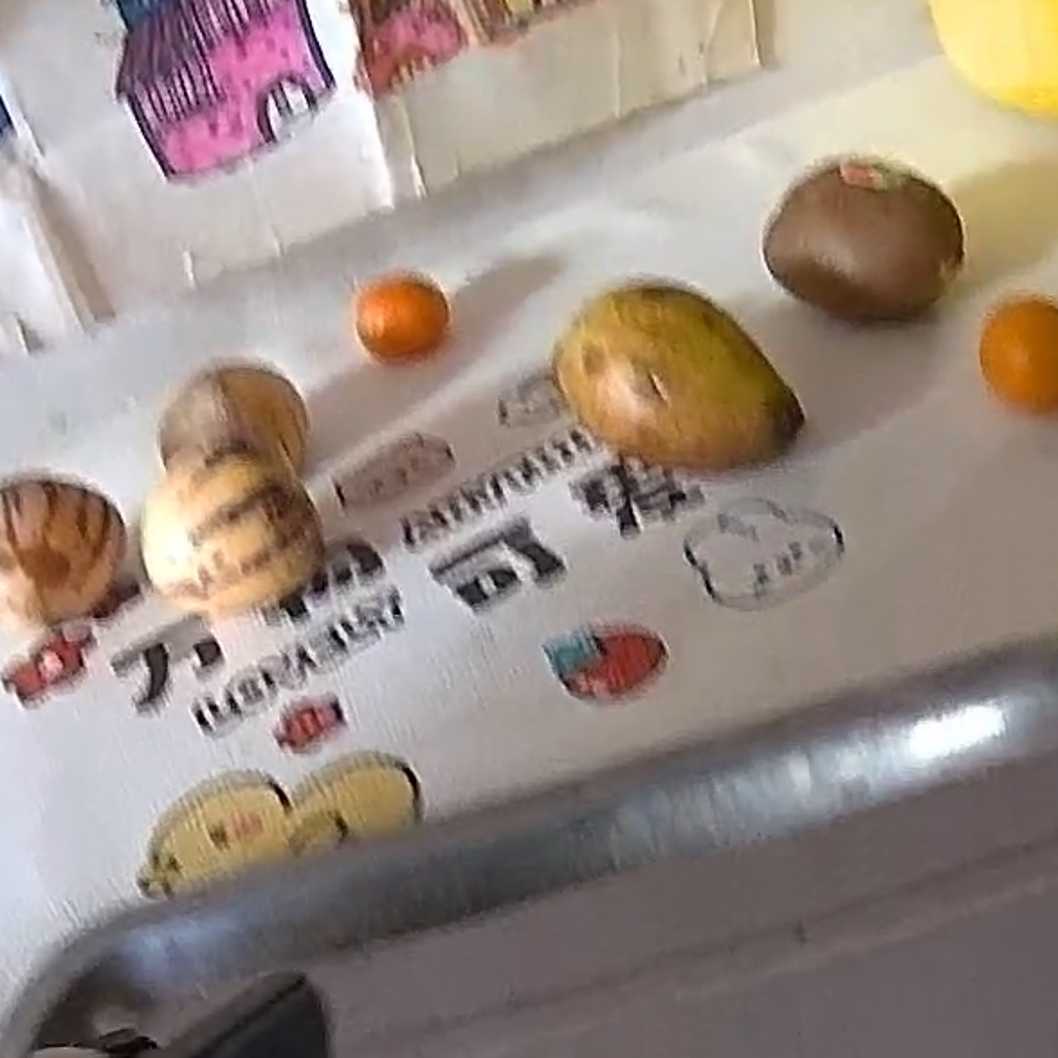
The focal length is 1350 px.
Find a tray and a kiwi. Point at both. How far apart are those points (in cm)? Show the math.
Tray: at (797, 952), depth ≈ 26.1 cm
Kiwi: at (867, 244), depth ≈ 41.1 cm
Offset across the image ≈ 19.3 cm
Depth offset = 41.1 − 26.1 = 15.0 cm
Distance = √(offset across the image² + depth offset²) = √(19.3² + 15.0²) = 24.4 cm
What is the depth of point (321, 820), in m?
0.314
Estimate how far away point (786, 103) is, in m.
0.586
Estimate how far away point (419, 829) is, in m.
0.285
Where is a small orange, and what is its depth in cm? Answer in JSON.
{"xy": [1039, 350], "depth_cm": 36.9}
